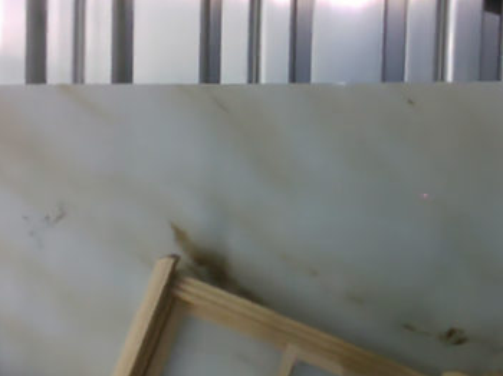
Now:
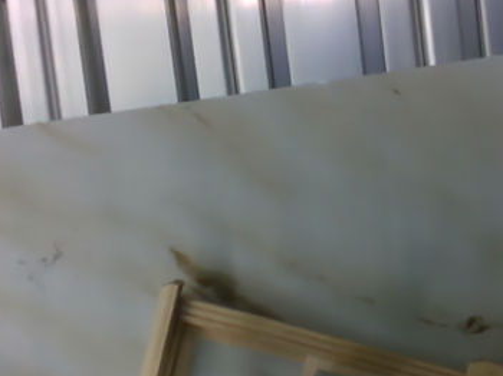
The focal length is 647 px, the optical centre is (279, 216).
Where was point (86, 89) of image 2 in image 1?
[112, 58]
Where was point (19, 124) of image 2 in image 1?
[42, 82]
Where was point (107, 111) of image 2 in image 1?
[129, 82]
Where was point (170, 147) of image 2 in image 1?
[185, 125]
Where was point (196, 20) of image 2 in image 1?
[228, 7]
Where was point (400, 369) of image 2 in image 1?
[377, 369]
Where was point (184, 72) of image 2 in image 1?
[209, 55]
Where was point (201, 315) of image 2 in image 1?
[192, 291]
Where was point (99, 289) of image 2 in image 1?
[97, 253]
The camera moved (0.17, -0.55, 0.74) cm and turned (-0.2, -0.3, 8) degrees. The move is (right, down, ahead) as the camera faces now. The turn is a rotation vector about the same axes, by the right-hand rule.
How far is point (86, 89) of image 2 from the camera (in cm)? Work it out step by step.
In image 1: (112, 58)
Lens distortion: small
With the camera's turn undone = (112, 58) rotated by (0.2, 0.3, -8) degrees = (95, 80)
Disparity in x = 95 - 86 = 9 px, too small to triangulate
Estimated depth ≈ 28.4 cm
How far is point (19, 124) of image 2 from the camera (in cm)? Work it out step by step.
In image 1: (42, 82)
Lens distortion: small
With the camera's turn undone = (42, 82) rotated by (0.2, 0.3, -8) degrees = (29, 114)
Disparity in x = 29 - 19 = 10 px
Pixels from centre = 29 - 279 = -250 px
Depth = (focal length * move right - pixels from centre * move ahead) / disparity = (647 * 0.17 - (-250) * 0.74) / 10 = (109.99 - (-185)) / 10 = 294.99 / 10 = 29.5 cm
